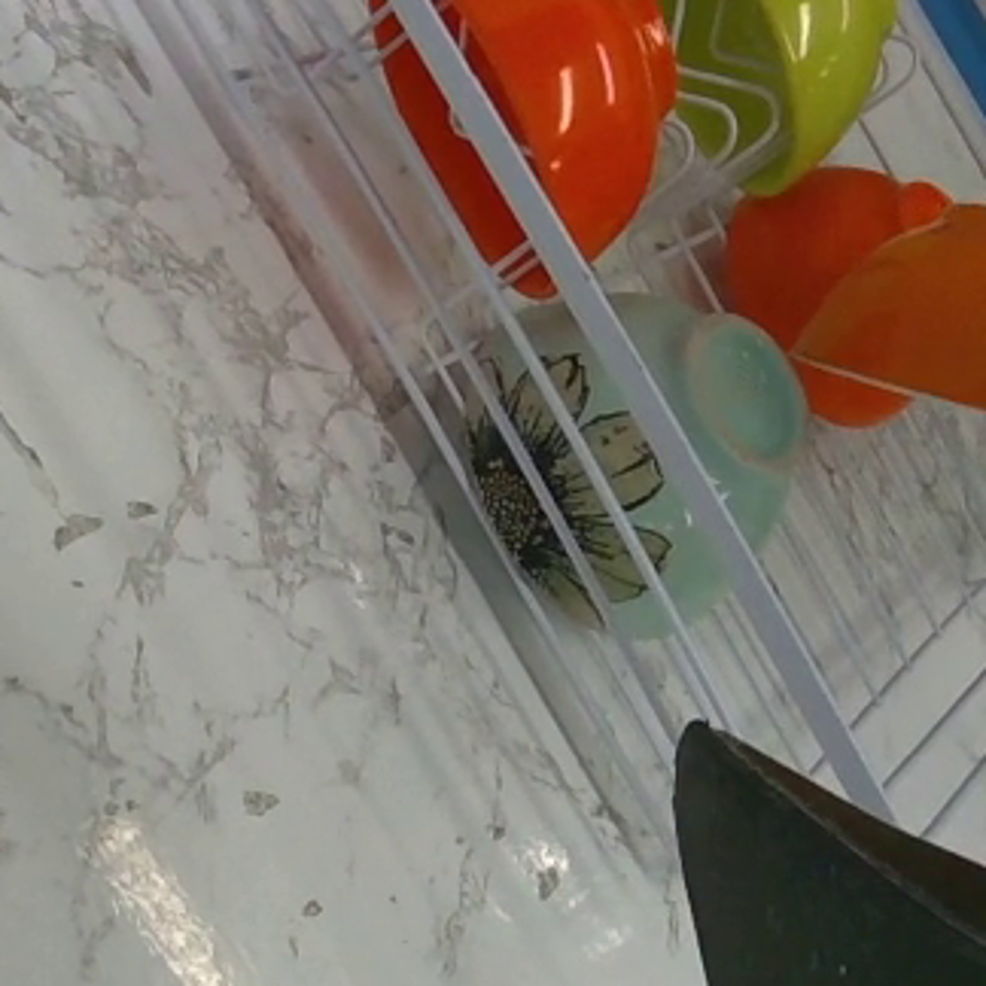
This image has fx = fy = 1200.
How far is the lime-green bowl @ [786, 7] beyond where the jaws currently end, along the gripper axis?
320 mm.

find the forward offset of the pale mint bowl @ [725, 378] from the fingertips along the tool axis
197 mm.

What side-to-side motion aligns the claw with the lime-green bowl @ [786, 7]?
Right 150 mm.

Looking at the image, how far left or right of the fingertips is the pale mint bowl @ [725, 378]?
Right 117 mm.

